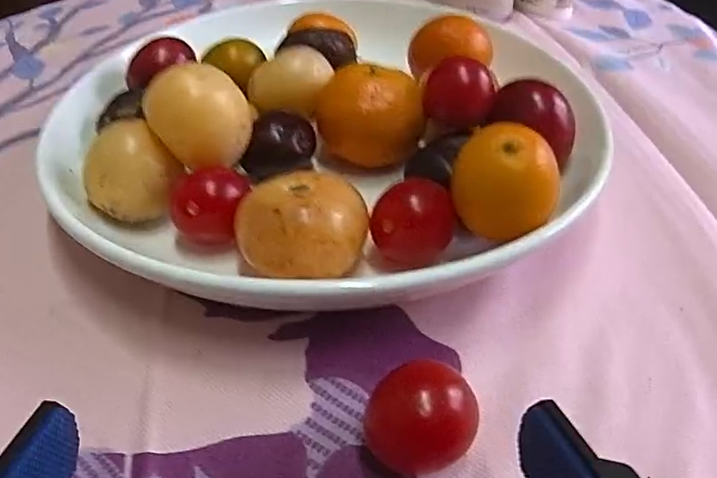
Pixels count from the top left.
Input: What would you say the width of the red tomato at pixel (424, 414) is? Reply in plain English.
Output: My estimate is 30 millimetres.
Input: Which one's further back, the red tomato at pixel (424, 414) or the white plate? Reply in plain English.
Output: It would be the white plate.
